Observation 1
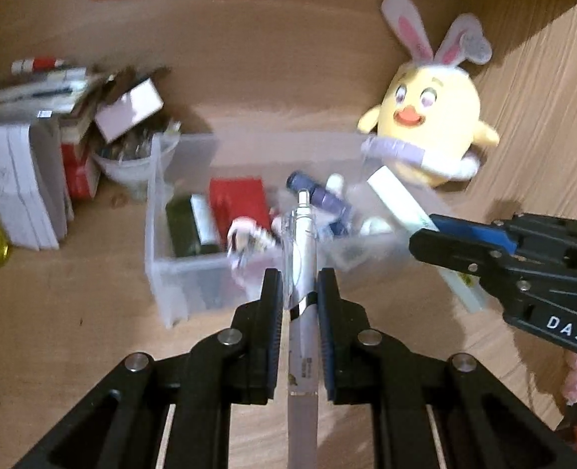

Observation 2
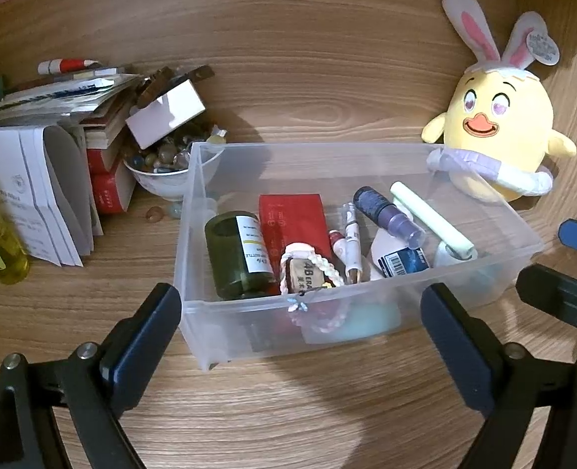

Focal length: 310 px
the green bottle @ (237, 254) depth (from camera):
19.6cm.
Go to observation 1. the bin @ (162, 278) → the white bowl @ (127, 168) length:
16.4cm.
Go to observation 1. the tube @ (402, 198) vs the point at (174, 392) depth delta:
9.7cm.
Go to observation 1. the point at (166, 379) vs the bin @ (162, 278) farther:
The bin @ (162, 278).
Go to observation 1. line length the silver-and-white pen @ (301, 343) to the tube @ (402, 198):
10.0cm.
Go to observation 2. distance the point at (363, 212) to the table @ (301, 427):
20.0cm.
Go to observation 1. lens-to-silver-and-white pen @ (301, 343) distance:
11.4cm.
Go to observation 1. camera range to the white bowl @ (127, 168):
27.9cm.
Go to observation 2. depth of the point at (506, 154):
26.6cm.
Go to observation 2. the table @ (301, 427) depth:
16.0cm.
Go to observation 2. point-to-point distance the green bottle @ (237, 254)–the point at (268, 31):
24.5cm.
